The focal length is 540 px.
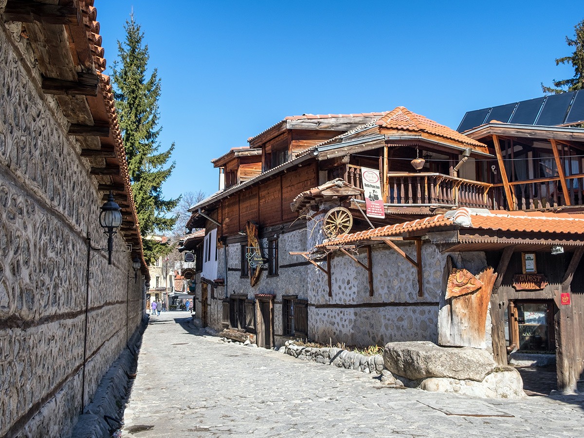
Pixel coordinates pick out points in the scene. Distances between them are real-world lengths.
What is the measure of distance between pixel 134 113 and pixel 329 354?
62.0 feet

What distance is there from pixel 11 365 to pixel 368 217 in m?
13.2

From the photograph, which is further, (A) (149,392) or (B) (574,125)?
(B) (574,125)

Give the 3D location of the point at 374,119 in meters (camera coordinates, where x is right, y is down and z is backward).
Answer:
(3.31, -3.99, -21.71)

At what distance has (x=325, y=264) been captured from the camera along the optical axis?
1654 centimetres

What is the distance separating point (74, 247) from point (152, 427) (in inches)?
123

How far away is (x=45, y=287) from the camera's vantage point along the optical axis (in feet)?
16.5

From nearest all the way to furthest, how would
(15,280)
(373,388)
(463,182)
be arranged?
(15,280) < (373,388) < (463,182)

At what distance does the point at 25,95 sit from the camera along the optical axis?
4.20m

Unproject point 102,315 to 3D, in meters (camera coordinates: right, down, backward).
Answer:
(-3.52, 1.80, -10.17)

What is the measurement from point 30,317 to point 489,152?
1816 centimetres

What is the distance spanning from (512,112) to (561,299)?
12978 millimetres

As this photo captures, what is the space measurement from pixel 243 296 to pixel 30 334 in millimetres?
19421

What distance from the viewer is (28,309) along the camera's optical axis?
4.37 metres

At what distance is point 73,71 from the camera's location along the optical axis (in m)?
4.63

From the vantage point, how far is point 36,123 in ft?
14.9

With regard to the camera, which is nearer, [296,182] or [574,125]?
[296,182]

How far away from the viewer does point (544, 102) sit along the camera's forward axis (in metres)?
20.8

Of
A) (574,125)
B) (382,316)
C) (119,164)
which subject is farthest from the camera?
(574,125)

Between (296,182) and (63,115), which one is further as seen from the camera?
(296,182)

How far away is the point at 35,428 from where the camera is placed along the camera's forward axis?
4.63 m

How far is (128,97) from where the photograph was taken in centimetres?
2882

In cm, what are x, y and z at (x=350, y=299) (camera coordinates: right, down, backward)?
(160, 222, -1490)
